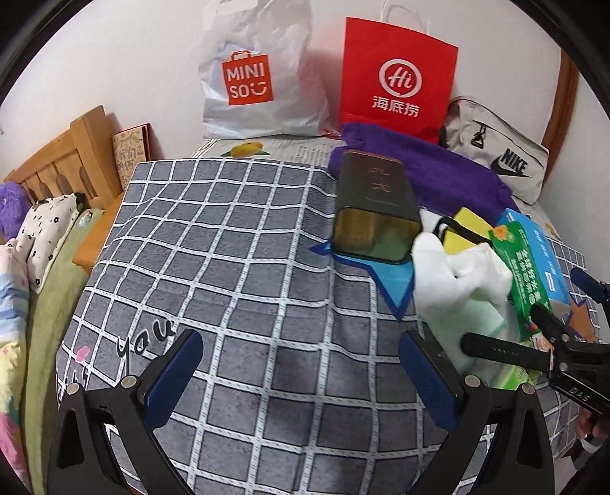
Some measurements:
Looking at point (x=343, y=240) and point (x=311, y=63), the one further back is point (x=311, y=63).
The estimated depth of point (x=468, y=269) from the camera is 14.7 centimeters.
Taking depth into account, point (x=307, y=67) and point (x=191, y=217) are 32.0 centimeters apart.
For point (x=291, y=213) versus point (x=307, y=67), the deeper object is point (x=307, y=67).
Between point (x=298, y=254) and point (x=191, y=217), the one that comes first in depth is point (x=298, y=254).
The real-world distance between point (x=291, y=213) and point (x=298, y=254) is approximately 5.8 centimeters.
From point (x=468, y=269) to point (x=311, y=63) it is 41.2 centimeters.
